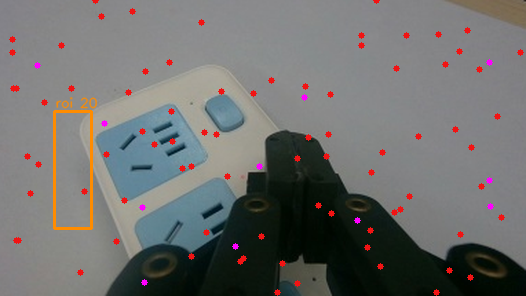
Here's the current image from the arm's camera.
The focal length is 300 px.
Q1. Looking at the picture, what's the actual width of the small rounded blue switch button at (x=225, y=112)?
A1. My estimate is 0.5 in.

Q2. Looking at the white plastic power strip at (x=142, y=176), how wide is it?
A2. I'd put it at 2.7 in.

